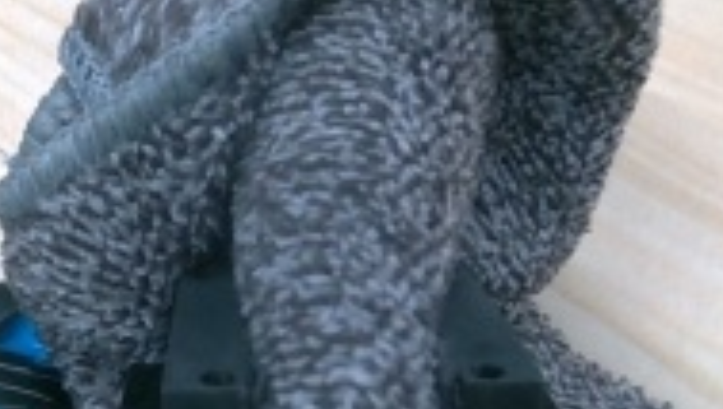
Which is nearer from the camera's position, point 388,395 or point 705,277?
point 388,395

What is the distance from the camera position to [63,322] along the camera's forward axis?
0.289ft

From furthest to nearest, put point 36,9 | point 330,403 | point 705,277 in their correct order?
point 36,9 > point 705,277 > point 330,403

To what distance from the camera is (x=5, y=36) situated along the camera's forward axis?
19.8 cm

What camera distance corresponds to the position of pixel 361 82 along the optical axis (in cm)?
8.0

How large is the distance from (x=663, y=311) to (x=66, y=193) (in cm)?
12.2

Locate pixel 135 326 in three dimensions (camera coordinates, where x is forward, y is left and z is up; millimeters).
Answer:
(87, 24, -13)

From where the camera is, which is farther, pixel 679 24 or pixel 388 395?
pixel 679 24

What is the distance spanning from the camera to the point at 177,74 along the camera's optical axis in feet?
0.26

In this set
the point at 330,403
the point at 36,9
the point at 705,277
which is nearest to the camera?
the point at 330,403

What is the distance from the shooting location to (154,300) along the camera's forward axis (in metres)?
0.09

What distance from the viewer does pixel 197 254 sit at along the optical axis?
86 mm

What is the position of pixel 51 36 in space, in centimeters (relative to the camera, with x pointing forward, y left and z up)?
(19.9, 7.6, 4.1)

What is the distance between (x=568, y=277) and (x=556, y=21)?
85 millimetres

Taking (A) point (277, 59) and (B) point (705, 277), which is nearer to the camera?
(A) point (277, 59)

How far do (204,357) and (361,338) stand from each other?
0.01 m

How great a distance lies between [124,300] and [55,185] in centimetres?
1.4

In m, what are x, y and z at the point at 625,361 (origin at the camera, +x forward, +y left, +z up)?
(0.158, -0.048, -0.029)

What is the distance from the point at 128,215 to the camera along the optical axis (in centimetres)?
8.3

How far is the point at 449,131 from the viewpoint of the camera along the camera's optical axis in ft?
0.27

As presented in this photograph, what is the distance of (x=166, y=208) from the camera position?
83mm
